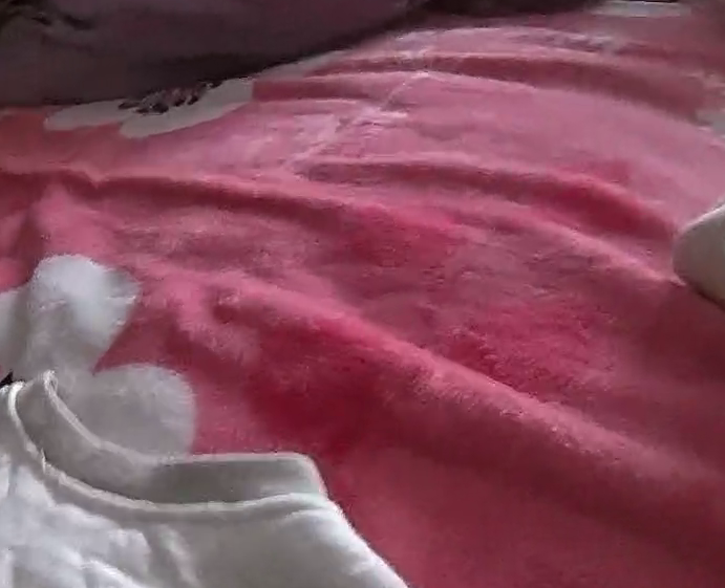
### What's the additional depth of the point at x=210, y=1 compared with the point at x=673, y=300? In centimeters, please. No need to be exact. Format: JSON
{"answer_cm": 32}

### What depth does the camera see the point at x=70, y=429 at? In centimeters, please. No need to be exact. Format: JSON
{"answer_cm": 22}

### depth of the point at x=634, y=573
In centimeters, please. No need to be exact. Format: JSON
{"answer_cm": 15}

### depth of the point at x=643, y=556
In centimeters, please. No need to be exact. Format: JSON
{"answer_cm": 16}

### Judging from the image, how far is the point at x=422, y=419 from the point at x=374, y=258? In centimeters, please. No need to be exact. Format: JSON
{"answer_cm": 9}

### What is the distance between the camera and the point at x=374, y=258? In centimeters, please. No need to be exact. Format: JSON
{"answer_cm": 28}

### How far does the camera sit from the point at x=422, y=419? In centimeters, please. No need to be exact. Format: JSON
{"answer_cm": 20}

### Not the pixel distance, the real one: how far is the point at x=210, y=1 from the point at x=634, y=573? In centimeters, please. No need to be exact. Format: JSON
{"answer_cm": 52}

